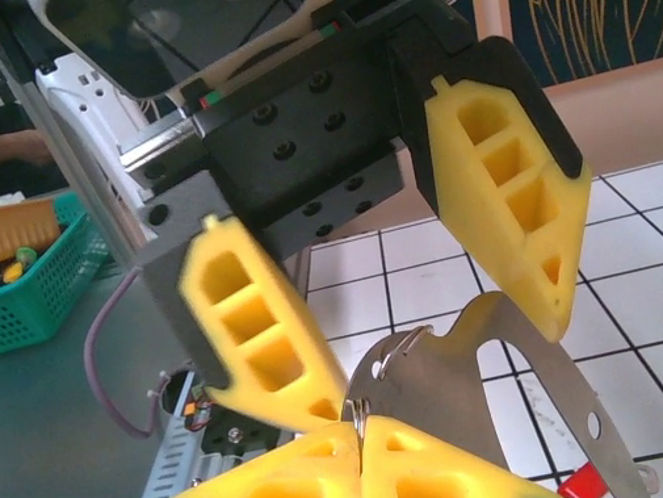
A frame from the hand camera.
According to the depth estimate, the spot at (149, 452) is 48.6 cm from the camera.
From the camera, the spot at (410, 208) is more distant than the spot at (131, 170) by 60.9 cm.
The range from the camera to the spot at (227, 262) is 12.5 cm.
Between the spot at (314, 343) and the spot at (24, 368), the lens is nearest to the spot at (314, 343).
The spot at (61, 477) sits 49.1 cm from the camera.
